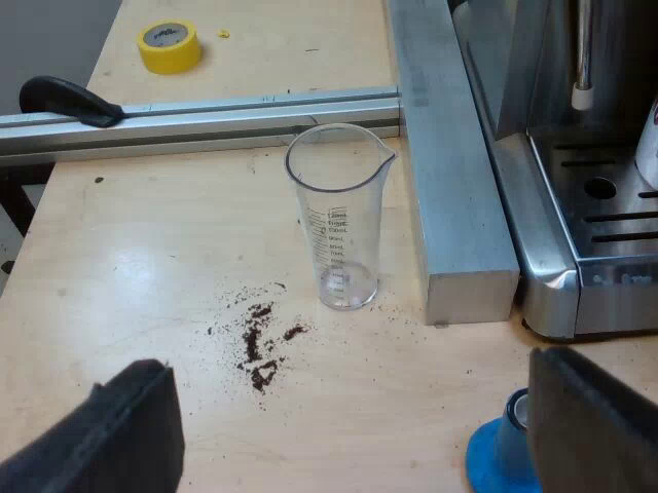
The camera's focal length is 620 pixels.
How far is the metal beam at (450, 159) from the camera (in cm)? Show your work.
Real span: about 5.2 cm
Opposite edges: (408, 165), (487, 155)
Span in pixels = sqrt((487 - 408)^2 + (165 - 155)^2) = 80 px
Distance from the camera = focal length * real span / span in pixels = 620 * 5.2 / 80 = 40.3 cm
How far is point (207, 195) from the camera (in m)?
0.473
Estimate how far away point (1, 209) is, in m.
0.544
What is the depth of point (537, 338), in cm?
37.5
